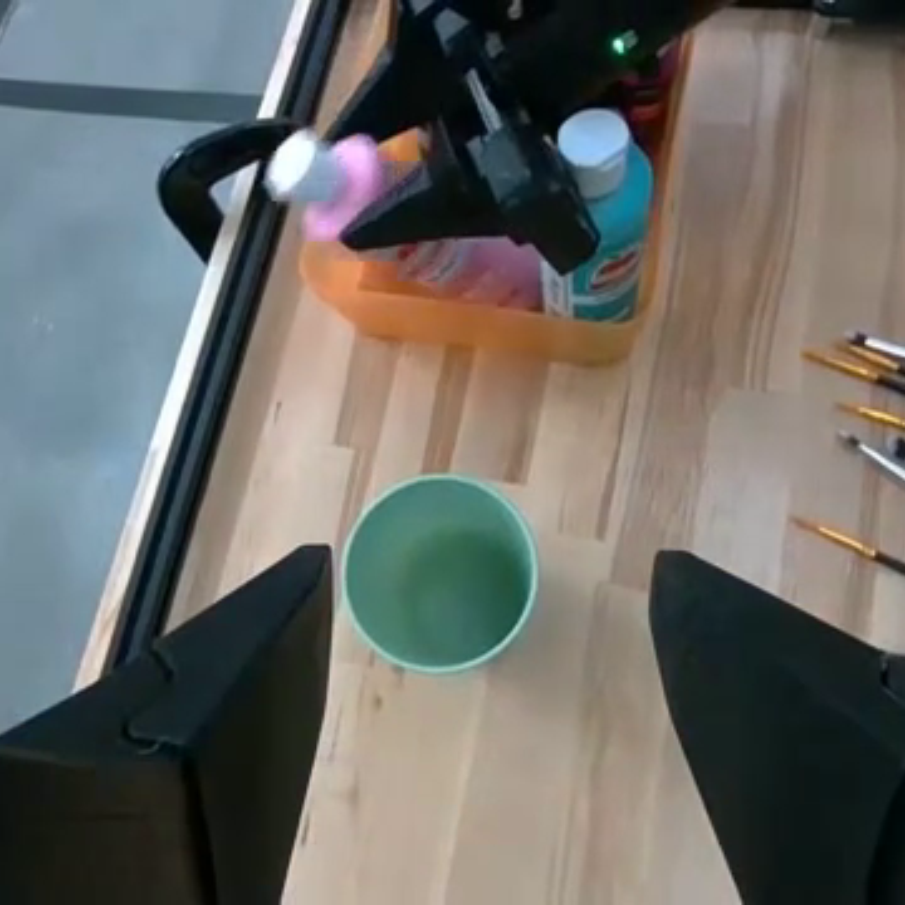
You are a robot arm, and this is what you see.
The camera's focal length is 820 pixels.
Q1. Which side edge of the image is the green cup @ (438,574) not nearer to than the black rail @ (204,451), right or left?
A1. Left

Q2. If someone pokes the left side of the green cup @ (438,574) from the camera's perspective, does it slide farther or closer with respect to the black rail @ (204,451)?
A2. Farther

